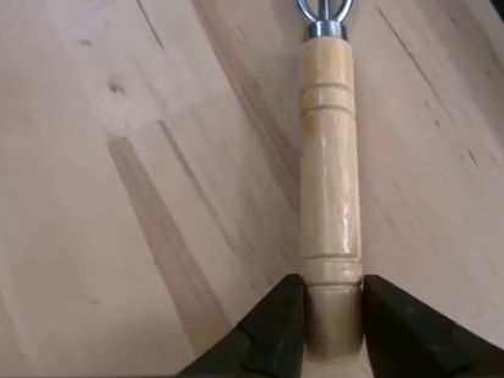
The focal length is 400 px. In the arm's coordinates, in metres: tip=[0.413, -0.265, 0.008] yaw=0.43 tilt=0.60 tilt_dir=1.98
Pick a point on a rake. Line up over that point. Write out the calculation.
Rake: at (329, 184)
Where the gripper would land: (339, 287)
Error right in the picture ≈ -0.002 m
Error up in the picture ≈ 0.026 m
Picture right, in the arm's axes = (cos(yaw), sin(yaw)) = (cos(0.43), sin(0.43)) = (0.909, 0.417)
Picture up, in the arm's axes = (-sin(yaw), cos(yaw)) = (-0.417, 0.909)
Move = error right · picture right + error up · picture up = -0.002 · (0.909, 0.417) + 0.026 · (-0.417, 0.909) = (-0.013, 0.023) m
New position = tip + move = (0.413, -0.265) + (-0.013, 0.023) = (0.400, -0.242) m
Length of the move = √((-0.013)² + 0.023²) = 0.026 m
Already lined up (within 0.02 m)? 0.026 ≥ 0.02, so no
